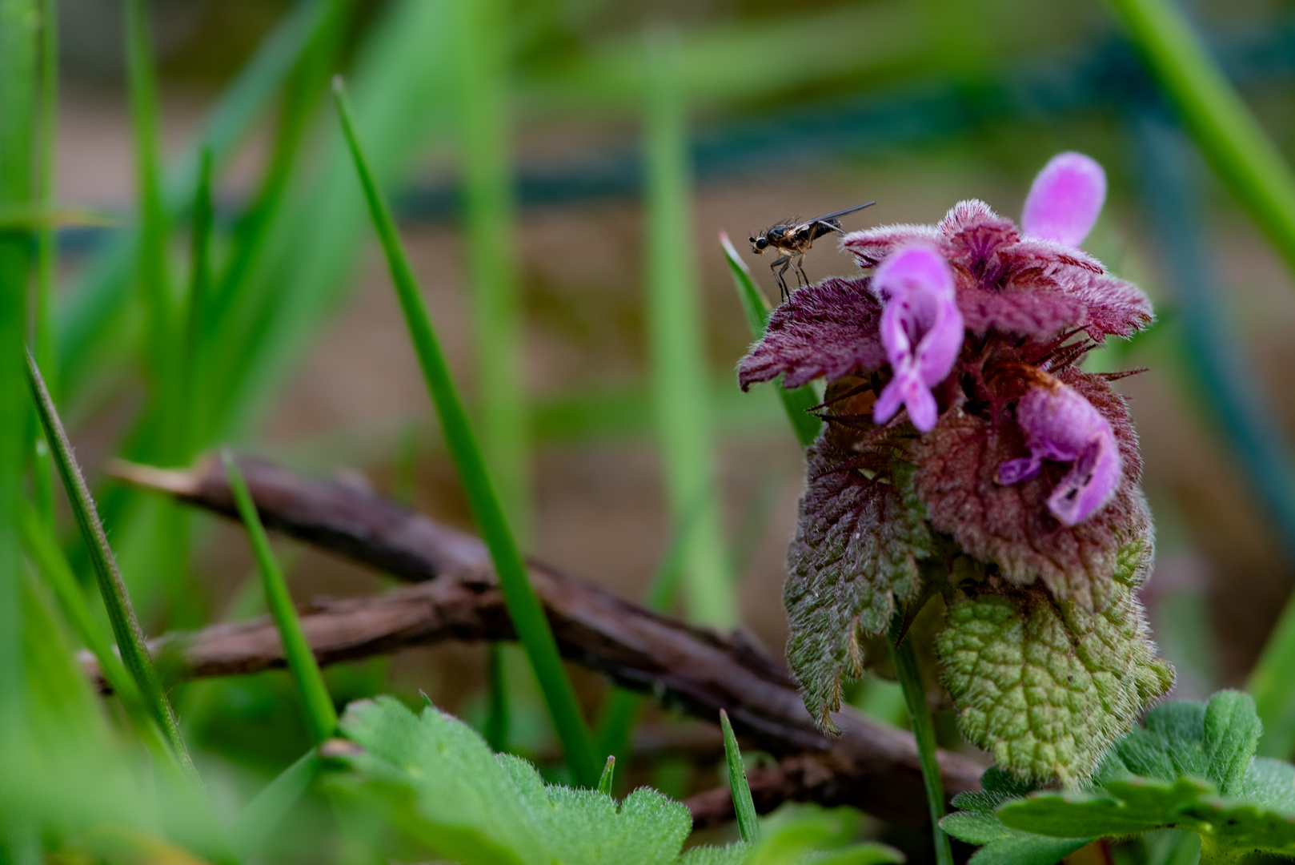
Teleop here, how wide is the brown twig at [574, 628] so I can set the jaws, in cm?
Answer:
0.3 centimeters
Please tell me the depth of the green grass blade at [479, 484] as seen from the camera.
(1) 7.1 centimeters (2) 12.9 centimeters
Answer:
1
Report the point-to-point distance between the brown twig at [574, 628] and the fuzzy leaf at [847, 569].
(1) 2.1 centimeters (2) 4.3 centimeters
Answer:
1
